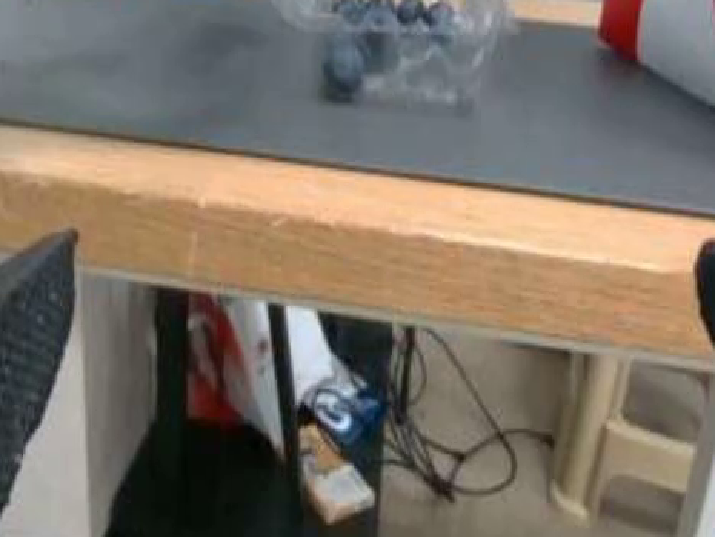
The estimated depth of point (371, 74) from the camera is 343 millimeters.
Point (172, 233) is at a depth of 240 millimeters.
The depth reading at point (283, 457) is 1249 millimeters.
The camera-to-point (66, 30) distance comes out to 422 millimeters.
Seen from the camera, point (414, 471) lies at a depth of 1465 millimeters.
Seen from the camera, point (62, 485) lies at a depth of 1112 millimeters.
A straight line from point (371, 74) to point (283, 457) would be 963 millimeters long.
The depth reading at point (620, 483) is 1520 millimeters.
